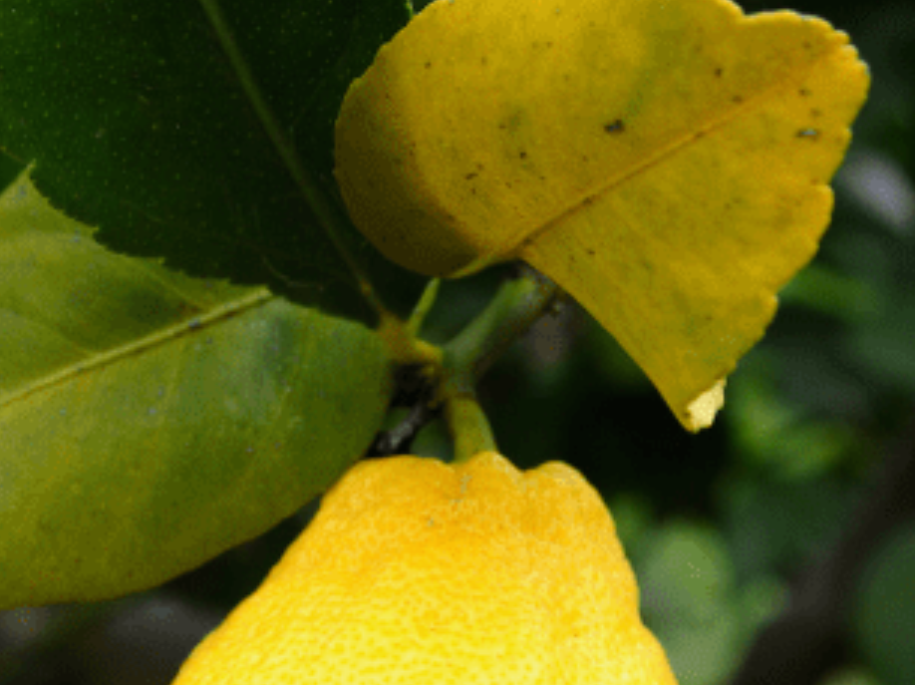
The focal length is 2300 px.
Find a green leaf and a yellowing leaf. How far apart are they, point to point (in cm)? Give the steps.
Green leaf: pixel (97, 423), depth ≈ 23.4 cm
Yellowing leaf: pixel (605, 151), depth ≈ 19.7 cm
Offset in the image plane ≈ 5.3 cm
Depth offset = 23.4 − 19.7 = 3.7 cm
Straight-line distance = √(offset in the image plane² + depth offset²) = √(5.3² + 3.7²) = 6.5 cm
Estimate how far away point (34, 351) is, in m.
0.234
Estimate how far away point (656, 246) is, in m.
0.198
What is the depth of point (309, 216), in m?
0.231
